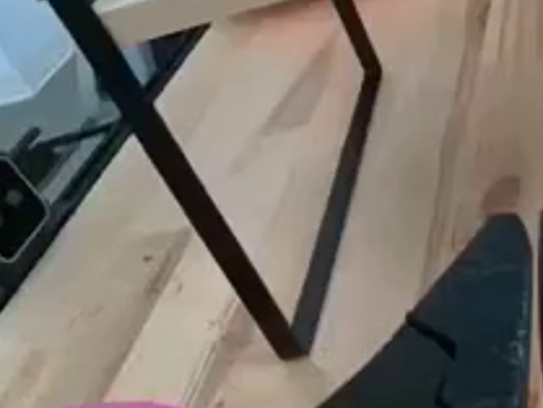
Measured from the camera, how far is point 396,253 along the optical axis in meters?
0.337

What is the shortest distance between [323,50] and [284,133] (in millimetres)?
83

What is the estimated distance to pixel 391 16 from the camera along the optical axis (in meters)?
0.511

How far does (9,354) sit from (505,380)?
14.44 inches

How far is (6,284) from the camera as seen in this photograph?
45.7 cm

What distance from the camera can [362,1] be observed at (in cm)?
54.8

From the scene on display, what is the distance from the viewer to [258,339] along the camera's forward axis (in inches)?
13.25

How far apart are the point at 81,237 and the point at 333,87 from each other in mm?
152

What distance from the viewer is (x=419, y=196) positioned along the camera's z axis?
35.9 centimetres

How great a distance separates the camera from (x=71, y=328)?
1.307 feet

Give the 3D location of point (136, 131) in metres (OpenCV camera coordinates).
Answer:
(-0.039, -0.023, 0.267)

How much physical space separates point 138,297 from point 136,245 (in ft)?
0.136

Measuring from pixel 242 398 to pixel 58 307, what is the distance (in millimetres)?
134

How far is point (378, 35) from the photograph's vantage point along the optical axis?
1.637 ft

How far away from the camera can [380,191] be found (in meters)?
0.376

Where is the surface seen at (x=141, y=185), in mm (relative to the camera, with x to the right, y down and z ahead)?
(-66, -11, 476)

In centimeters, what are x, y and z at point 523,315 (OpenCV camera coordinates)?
(2.2, 1.0, 7.3)

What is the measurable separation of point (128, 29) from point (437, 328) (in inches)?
7.50
